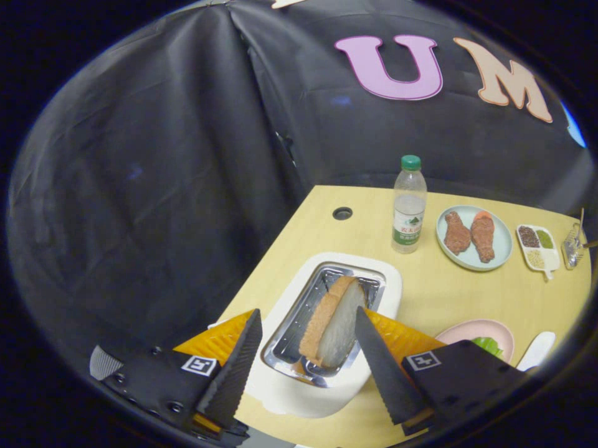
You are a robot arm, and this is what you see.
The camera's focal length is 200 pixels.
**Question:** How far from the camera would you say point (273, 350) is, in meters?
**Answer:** 0.165m

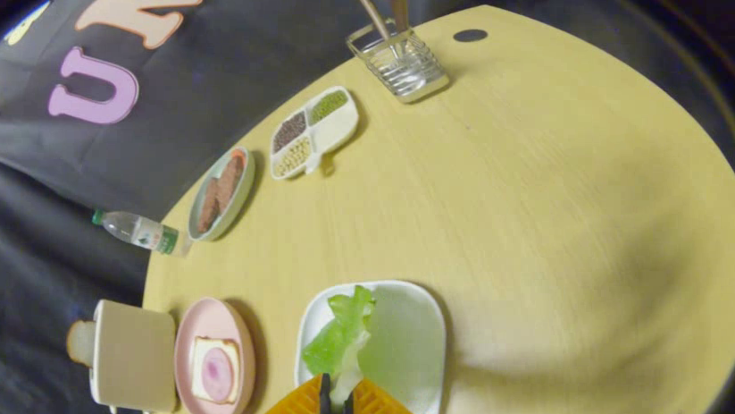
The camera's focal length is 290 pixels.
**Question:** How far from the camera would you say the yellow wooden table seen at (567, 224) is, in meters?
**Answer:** 0.193m

